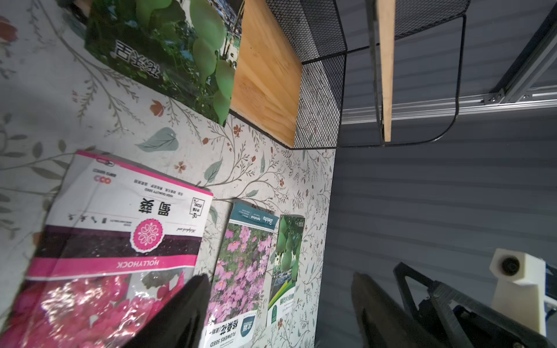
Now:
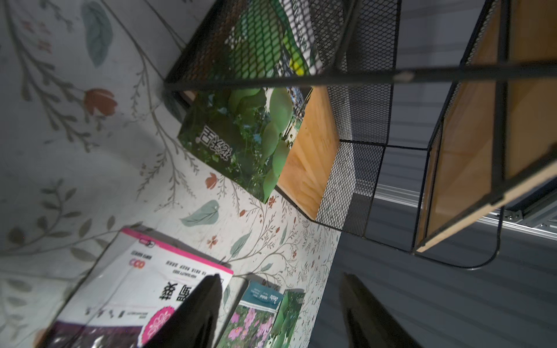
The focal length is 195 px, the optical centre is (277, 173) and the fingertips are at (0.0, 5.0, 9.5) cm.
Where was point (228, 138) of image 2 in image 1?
[150, 54]
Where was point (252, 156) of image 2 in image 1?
[188, 74]
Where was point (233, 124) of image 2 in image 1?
[150, 39]
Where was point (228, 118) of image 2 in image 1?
[142, 33]
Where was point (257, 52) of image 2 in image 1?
out of view
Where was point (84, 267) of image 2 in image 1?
[53, 184]
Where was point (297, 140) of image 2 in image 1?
[242, 60]
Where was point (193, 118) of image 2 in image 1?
[98, 32]
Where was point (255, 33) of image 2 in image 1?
out of view
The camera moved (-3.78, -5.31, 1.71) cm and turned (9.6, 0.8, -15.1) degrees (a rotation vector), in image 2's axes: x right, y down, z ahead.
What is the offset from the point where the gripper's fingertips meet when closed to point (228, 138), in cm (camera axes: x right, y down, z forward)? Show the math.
In image 1: (150, 54)
Lens distortion: small
With the camera's turn undone = (150, 54) rotated by (-9.6, -0.8, 15.1) degrees = (187, 68)
Parallax in y = 68 − 138 = -70 px
Pixels from centre = 68 − 173 = -105 px
Depth = (focal length × move down − pixels from centre × move ahead) ÷ parallax = (195 × (-5.31) − (-105) × 1.71) ÷ (-70) = (-1035.45 − (-179.55)) ÷ (-70) = -855.9 ÷ (-70) = 12.2 cm
Right of the camera = (x − centre x) × depth ÷ focal length = (228 − 277) × 12.2 ÷ 195 = -3.1 cm
Down from the camera = (y − centre y) × depth ÷ focal length = (138 − 173) × 12.2 ÷ 195 = -2.2 cm
From the fingertips = (right, down, depth) − fingertips = (-3.1, -2.2, 12.2) − (0.0, 5.0, 9.5) = (-3.1, -7.2, 2.7) cm
Between the fingers? no
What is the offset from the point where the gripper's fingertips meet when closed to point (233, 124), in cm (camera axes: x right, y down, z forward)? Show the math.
In image 1: (150, 39)
Lens distortion: small
With the camera's turn undone = (150, 39) rotated by (-9.6, -0.8, 15.1) degrees = (191, 57)
Parallax in y = 57 − 124 = -67 px
Pixels from centre = 57 − 173 = -116 px
Depth = (focal length × move down − pixels from centre × move ahead) ÷ parallax = (195 × (-5.31) − (-116) × 1.71) ÷ (-67) = (-1035.45 − (-198.36)) ÷ (-67) = -837.09 ÷ (-67) = 12.5 cm
Right of the camera ≈ -2.9 cm
Down from the camera ≈ -3.0 cm
From the fingertips = (right, down, depth) − fingertips = (-2.9, -3.0, 12.5) − (0.0, 5.0, 9.5) = (-2.9, -8.0, 3.0) cm
Between the fingers? no
